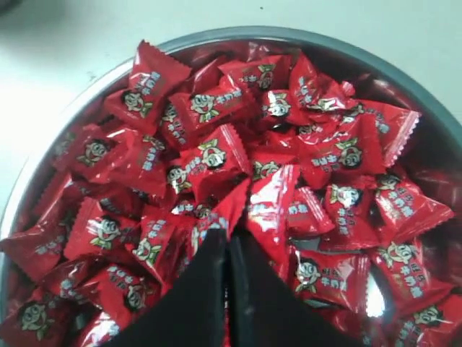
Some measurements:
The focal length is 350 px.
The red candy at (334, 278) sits 17.2 cm from the camera.
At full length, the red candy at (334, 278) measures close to 3.5 cm.
